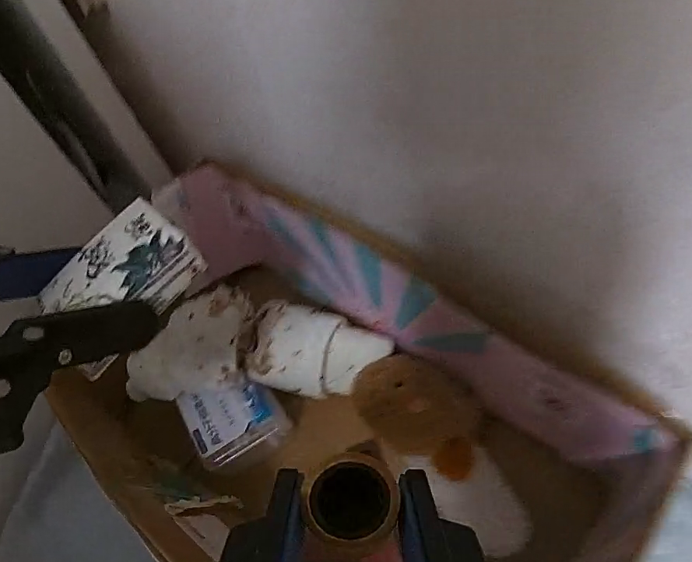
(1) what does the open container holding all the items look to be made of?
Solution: cardboard
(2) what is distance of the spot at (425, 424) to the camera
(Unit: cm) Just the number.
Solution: 22.8
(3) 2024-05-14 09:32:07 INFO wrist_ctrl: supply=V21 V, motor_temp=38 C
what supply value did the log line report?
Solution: V21 V
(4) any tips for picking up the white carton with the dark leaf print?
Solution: grip gently, avoid crushing it
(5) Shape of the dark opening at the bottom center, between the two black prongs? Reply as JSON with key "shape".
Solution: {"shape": "round"}
